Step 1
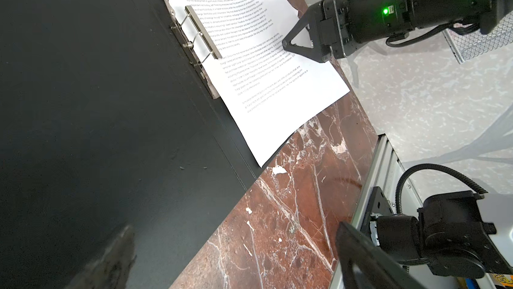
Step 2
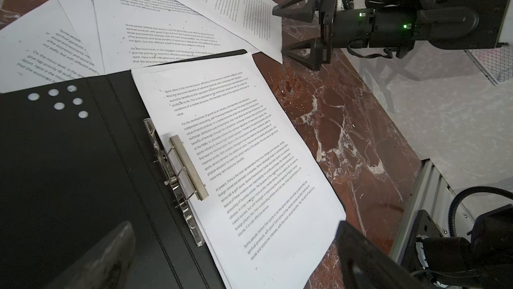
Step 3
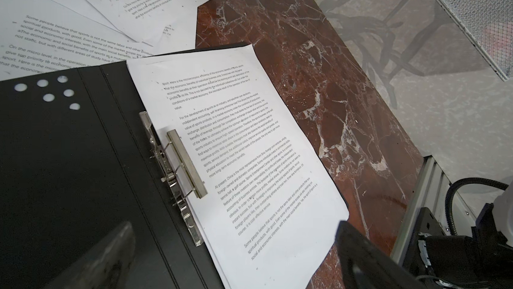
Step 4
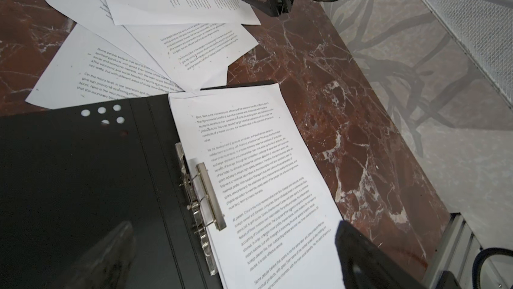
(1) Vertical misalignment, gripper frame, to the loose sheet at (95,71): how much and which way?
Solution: Up 24mm.
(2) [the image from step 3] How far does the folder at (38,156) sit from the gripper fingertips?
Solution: 175mm.
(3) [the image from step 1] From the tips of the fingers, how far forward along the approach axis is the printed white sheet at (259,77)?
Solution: 248mm.
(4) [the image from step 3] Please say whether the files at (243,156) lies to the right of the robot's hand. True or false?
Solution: True.
